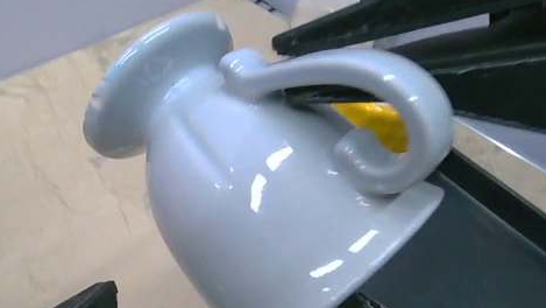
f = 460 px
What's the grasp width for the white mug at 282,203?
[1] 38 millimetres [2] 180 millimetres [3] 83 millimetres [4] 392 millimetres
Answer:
3
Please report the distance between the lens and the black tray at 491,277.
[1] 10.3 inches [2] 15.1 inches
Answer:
2
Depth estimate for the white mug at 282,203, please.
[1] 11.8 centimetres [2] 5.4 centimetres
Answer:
1
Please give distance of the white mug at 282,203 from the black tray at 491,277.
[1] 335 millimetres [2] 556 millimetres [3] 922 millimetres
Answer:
1
